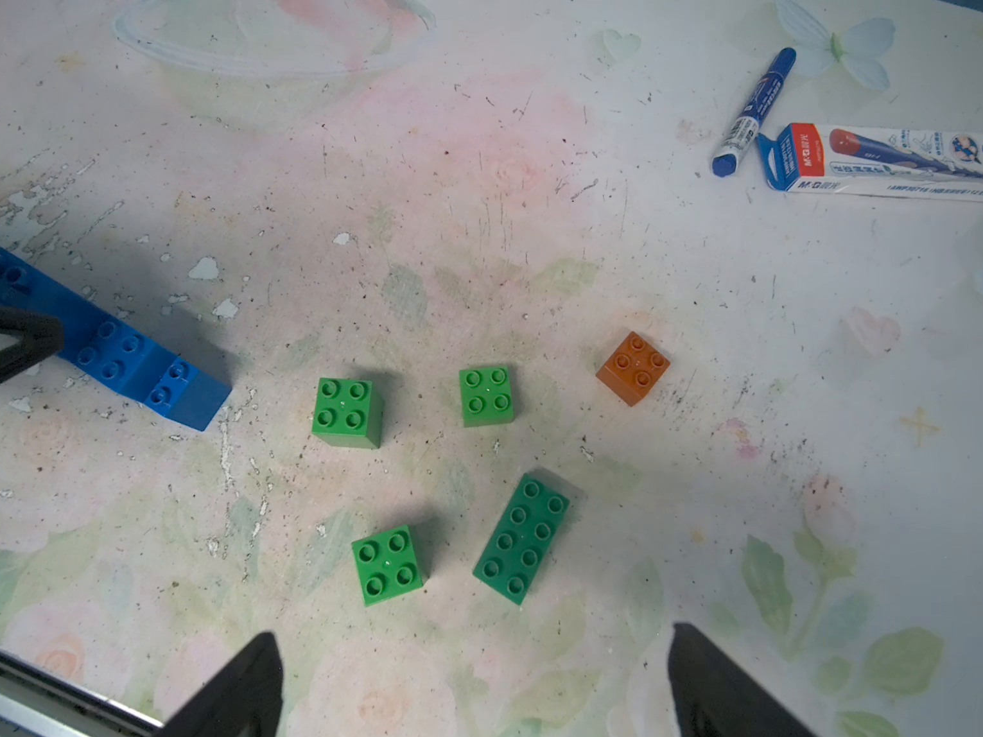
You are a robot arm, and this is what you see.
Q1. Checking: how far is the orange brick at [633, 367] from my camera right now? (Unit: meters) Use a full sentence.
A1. Along the camera's viewing axis, the orange brick at [633, 367] is 0.277 m out.

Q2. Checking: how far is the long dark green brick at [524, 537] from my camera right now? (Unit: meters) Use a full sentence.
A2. Along the camera's viewing axis, the long dark green brick at [524, 537] is 0.251 m out.

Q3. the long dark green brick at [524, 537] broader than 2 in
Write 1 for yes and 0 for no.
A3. 0

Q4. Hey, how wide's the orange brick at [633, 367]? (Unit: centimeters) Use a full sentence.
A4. The orange brick at [633, 367] is approximately 3.1 cm in width.

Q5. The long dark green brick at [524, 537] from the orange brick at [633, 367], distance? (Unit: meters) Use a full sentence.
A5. The long dark green brick at [524, 537] and the orange brick at [633, 367] sit about 0.121 m from each other.

